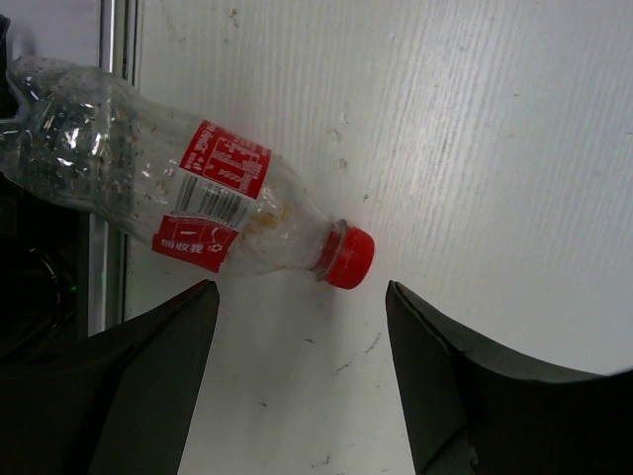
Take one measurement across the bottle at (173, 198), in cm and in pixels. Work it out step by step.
Actual span ≈ 5.8 cm
Endpoints: (151, 248), (209, 121)
Apparent span = √((209 - 151)² + (248 - 121)²) = 140 px
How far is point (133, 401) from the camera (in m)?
0.082
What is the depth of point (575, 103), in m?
0.188
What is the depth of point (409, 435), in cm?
11.1
